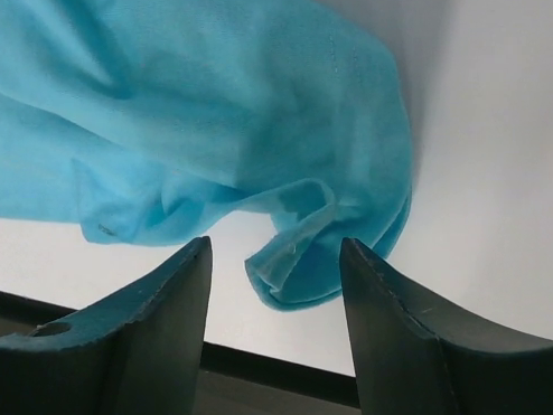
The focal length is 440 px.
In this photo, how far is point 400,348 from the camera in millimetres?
81

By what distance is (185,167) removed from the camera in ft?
0.588

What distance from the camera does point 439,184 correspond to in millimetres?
186

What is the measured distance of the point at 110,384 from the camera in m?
0.069

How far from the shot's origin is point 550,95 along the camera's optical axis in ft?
0.512

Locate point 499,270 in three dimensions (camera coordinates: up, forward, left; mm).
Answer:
(-29, 202, -104)

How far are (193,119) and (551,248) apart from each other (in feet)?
0.531

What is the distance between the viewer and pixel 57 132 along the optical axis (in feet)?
0.648

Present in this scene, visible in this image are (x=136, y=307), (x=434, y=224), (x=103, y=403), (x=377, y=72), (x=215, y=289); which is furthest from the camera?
(x=215, y=289)

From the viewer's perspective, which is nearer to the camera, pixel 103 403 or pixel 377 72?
pixel 103 403

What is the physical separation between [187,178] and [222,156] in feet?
0.077

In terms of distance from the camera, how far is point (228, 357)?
0.302 meters

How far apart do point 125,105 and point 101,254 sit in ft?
0.437

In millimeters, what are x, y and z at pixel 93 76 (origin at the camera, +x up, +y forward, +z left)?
(52, 175, 73)

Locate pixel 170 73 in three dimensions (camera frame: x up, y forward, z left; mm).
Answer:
(53, 172, 41)

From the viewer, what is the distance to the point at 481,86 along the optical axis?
0.161m

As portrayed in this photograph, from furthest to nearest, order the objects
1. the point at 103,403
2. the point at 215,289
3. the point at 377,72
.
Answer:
the point at 215,289
the point at 377,72
the point at 103,403

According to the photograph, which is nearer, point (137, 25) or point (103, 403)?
point (103, 403)

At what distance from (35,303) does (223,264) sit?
0.615 feet

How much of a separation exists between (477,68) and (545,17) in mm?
25

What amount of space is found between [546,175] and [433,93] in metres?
0.056

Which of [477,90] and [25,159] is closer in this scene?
[477,90]

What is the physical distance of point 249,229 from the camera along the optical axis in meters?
0.230
